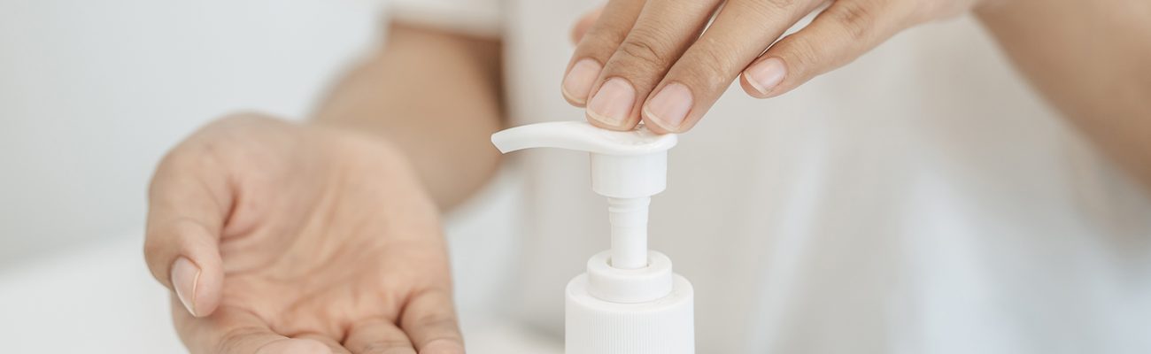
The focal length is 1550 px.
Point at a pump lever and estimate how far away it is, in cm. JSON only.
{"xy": [582, 139], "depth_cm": 41.6}
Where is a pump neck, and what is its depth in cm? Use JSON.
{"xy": [629, 231], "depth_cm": 42.5}
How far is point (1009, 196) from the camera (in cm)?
58.4
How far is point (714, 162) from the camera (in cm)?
62.4
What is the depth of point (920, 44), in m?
0.578
